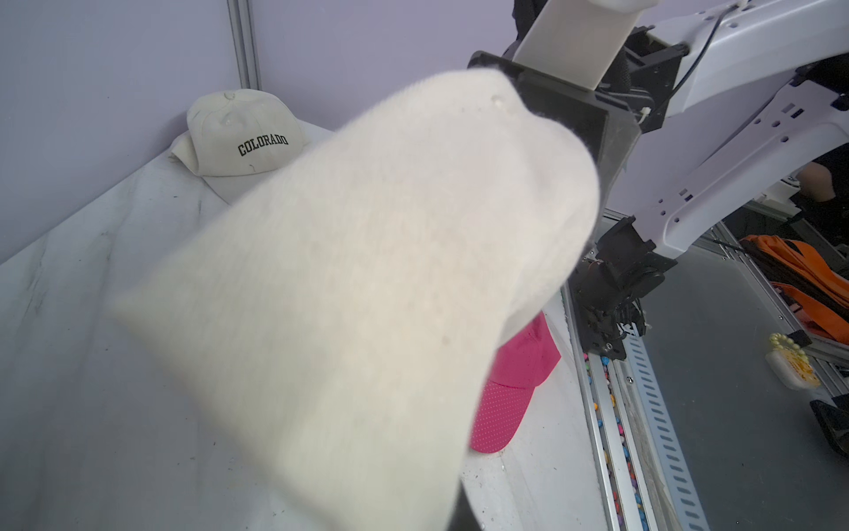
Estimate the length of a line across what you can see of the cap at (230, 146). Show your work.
Physical size ≈ 17.6 cm
Edge pixels: (203, 178), (274, 96)
Size in pixels = sqrt((274 - 203)^2 + (178 - 96)^2) = 108 px
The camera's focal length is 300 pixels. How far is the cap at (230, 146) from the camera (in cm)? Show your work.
Depth = focal length * physical size / size in pixels = 300 * 17.6 / 108 = 48.9 cm
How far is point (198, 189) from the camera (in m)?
0.460
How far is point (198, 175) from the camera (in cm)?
46.6
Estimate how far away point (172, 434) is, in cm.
27.4
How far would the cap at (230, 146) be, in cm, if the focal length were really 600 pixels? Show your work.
Depth = focal length * physical size / size in pixels = 600 * 17.6 / 108 = 97.8 cm
